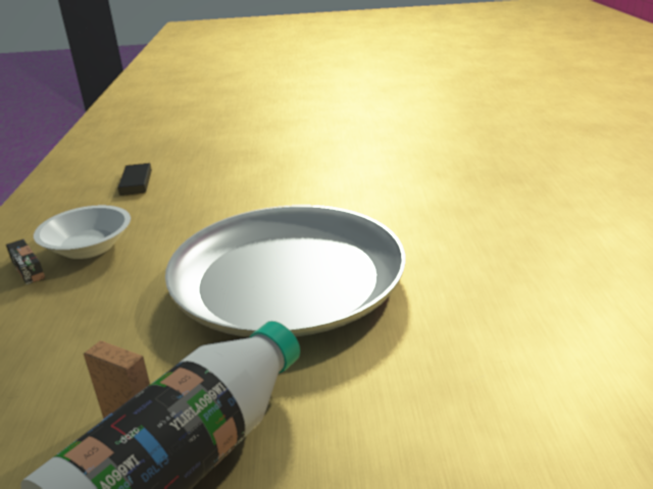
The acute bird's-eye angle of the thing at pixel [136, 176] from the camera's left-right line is 82°.
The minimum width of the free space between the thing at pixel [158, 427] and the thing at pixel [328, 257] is 0.5 in.
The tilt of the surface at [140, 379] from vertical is 0°.
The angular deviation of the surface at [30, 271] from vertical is 1°.
